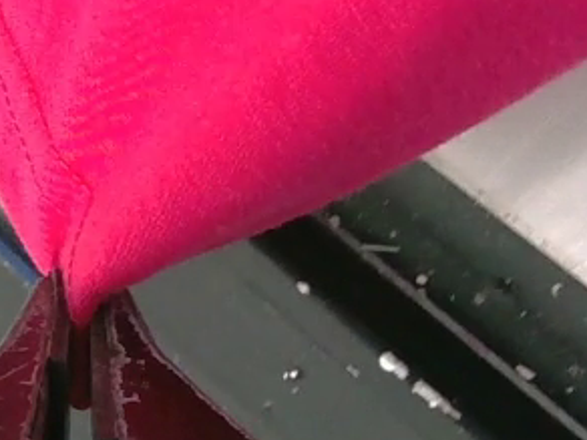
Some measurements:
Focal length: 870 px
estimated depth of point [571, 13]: 4.5 inches
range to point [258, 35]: 4.8 inches
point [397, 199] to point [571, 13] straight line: 2.1 inches
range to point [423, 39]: 4.6 inches
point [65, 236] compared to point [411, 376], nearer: point [65, 236]
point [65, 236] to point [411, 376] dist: 3.0 inches
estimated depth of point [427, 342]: 6.8 inches
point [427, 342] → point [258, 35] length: 3.0 inches
